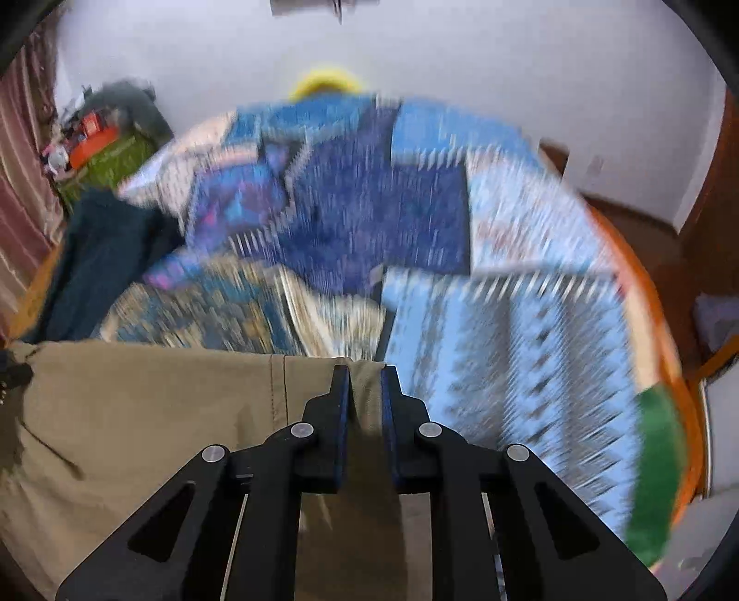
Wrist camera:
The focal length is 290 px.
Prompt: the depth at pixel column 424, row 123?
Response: 0.32 meters from the camera.

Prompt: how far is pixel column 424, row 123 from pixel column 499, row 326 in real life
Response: Approximately 0.29 meters.

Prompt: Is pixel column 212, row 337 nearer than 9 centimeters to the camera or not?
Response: no

